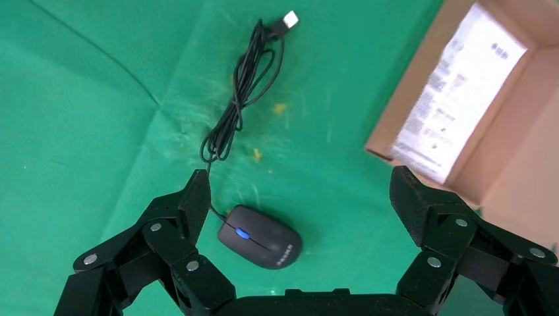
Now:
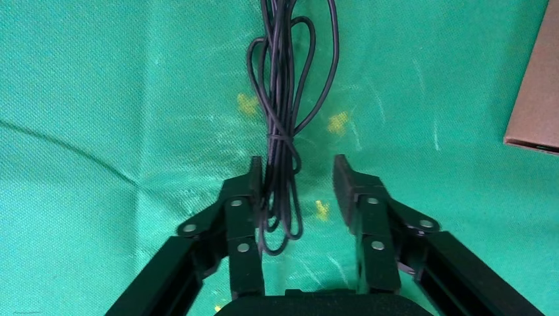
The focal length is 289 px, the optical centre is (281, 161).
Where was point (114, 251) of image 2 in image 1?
[129, 140]
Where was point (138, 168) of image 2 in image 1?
[163, 97]
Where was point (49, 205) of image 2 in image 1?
[103, 100]
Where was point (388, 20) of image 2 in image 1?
[319, 64]
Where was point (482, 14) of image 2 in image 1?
[367, 77]
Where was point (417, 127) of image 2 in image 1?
[320, 125]
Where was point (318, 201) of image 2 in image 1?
[255, 148]
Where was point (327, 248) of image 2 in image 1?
[253, 179]
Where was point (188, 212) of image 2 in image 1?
[182, 131]
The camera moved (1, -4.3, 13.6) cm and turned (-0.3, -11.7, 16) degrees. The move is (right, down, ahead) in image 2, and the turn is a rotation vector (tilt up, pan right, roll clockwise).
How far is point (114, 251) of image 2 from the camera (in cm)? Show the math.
Match in image 1: (129, 140)
Lens distortion: small
Corrected for the turn = (129, 140) rotated by (0.3, 11.7, -16) degrees = (197, 172)
Disparity in x = 197 - 114 = 83 px
Pixels from centre = 197 - 281 = -84 px
Depth = (focal length * move right - pixels from centre * move ahead) / disparity = (289 * 1 - (-84) * 13.6) / 83 = (289 - (-1142.4)) / 83 = 1431.4 / 83 = 17.2 cm
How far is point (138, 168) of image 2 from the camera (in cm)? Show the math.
Match in image 1: (163, 97)
Lens distortion: small
Corrected for the turn = (163, 97) rotated by (0.3, 11.7, -16) degrees = (214, 124)
Disparity in x = 214 - 138 = 76 px
Pixels from centre = 214 - 281 = -67 px
Depth = (focal length * move right - pixels from centre * move ahead) / disparity = (289 * 1 - (-67) * 13.6) / 76 = (289 - (-911.2)) / 76 = 1200.2 / 76 = 15.8 cm
